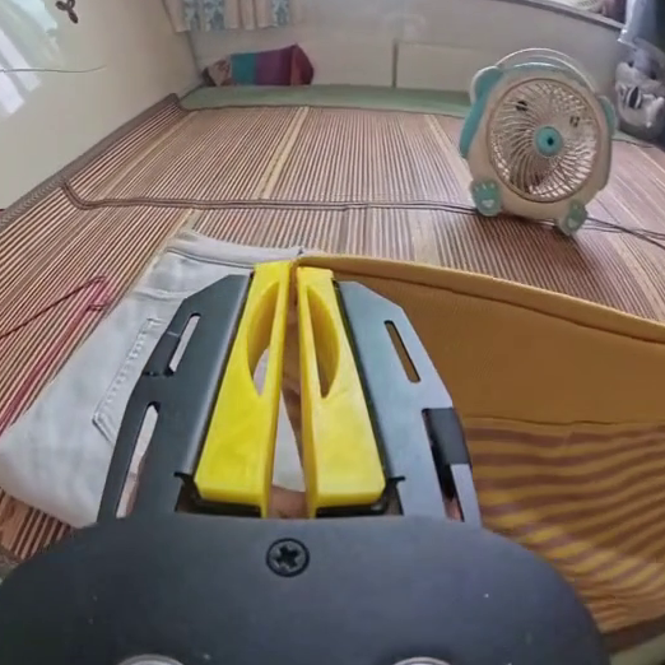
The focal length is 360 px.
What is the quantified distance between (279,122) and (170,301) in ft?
2.71

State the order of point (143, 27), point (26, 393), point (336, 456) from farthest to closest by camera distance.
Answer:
1. point (143, 27)
2. point (26, 393)
3. point (336, 456)

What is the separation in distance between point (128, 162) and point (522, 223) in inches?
36.87

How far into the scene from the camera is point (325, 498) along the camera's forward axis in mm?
67

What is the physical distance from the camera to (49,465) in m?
0.22

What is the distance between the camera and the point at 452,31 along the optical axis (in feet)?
3.37

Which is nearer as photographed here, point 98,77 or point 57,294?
point 57,294

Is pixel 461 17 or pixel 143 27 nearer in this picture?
pixel 143 27

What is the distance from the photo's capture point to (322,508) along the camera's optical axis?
0.07 m

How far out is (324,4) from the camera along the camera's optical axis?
0.99 metres

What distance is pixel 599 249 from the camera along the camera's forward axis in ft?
1.76

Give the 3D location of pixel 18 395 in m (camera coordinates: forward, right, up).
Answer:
(0.336, -0.386, -0.093)

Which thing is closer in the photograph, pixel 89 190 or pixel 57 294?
pixel 57 294

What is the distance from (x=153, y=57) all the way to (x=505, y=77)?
1.10m

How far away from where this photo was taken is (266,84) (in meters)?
1.22

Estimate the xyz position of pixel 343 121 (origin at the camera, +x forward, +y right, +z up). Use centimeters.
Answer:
(92.4, 4.3, 60.5)

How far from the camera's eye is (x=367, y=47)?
1.10 metres

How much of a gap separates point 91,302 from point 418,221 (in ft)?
1.76

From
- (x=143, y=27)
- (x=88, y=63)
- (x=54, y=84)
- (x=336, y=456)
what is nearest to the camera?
(x=336, y=456)

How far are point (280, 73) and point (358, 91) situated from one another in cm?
33.5

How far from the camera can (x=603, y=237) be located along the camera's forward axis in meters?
0.56

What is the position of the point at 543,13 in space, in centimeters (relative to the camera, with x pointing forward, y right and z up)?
(91.7, 89.2, 120.3)

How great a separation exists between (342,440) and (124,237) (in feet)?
2.08
